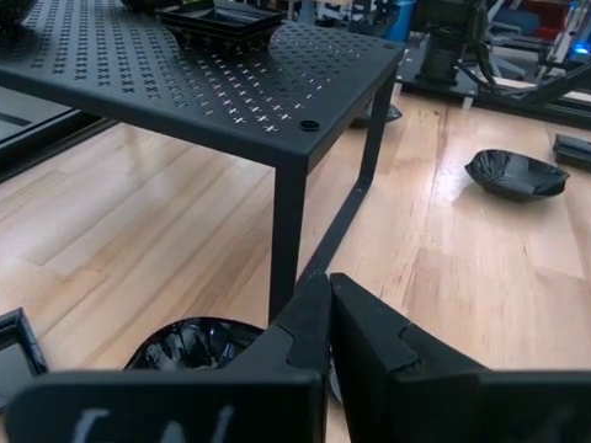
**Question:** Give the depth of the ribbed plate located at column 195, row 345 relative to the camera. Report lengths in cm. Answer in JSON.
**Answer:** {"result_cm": 20.6}

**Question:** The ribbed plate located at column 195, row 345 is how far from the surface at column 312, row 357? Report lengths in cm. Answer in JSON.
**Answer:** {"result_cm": 16.1}

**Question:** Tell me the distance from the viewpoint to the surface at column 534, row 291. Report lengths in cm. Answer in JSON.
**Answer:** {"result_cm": 30.9}

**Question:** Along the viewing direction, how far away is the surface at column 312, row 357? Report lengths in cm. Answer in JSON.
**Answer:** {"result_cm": 6.2}

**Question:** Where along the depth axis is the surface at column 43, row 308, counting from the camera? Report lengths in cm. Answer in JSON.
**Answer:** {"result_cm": 26.1}

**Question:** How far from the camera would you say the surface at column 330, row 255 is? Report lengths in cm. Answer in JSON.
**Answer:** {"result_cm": 32.2}

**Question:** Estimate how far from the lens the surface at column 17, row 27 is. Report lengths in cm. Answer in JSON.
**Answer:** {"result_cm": 28.1}

